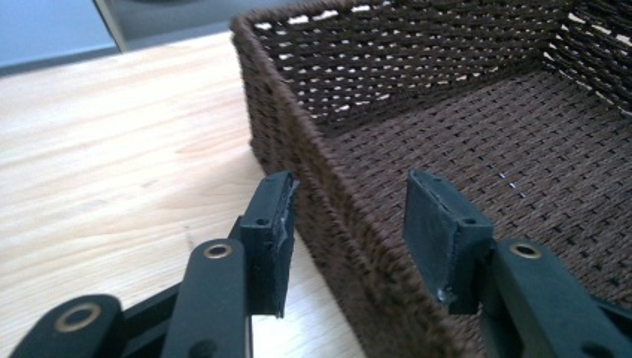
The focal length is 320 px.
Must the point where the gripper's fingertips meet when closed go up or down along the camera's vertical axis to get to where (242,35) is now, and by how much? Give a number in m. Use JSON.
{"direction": "up", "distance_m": 0.098}

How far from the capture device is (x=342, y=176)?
14.3 cm

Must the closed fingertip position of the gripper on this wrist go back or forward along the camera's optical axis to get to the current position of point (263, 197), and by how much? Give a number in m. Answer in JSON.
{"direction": "back", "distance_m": 0.025}

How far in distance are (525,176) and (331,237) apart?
20.9 centimetres

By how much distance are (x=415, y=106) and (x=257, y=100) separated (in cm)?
18.4

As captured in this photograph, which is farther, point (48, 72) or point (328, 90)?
point (48, 72)

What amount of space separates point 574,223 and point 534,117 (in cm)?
12.7

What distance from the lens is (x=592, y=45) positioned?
0.341m

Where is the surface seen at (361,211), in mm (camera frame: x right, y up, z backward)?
(20, -14, -136)

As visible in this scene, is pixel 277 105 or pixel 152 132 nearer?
pixel 277 105

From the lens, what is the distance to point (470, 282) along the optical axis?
77 mm

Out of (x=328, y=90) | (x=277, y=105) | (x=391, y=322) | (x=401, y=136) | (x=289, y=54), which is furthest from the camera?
(x=401, y=136)

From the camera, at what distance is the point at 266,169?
0.274 metres

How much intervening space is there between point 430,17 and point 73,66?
0.380m

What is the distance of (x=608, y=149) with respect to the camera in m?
0.312

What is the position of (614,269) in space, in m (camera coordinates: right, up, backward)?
(0.223, -0.067, -0.238)

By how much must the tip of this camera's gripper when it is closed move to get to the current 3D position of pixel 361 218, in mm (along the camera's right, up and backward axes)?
(9, -10, -24)

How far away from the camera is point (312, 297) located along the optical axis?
22.3cm

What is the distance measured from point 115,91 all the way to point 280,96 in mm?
257

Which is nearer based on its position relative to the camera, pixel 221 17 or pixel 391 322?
pixel 391 322

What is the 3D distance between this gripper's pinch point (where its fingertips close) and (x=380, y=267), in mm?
43

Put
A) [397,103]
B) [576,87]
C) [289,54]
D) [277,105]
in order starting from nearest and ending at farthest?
[277,105] < [289,54] < [397,103] < [576,87]

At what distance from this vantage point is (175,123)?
1.036 feet

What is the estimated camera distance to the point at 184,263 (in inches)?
9.17

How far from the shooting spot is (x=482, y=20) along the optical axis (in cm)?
30.4

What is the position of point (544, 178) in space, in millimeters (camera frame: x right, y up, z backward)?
(206, 0, -287)

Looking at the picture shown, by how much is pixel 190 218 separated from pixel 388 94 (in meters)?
0.219
